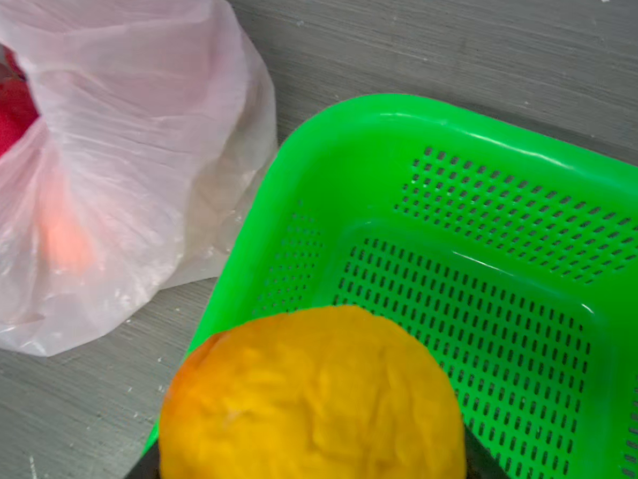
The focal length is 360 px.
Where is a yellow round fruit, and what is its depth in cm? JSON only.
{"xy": [310, 426], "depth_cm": 6.5}
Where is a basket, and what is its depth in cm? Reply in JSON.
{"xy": [632, 325], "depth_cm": 22.4}
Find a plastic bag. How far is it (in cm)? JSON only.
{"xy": [103, 213], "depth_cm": 17.7}
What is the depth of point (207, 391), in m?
0.070
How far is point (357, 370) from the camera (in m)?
0.073
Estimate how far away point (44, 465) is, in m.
0.243
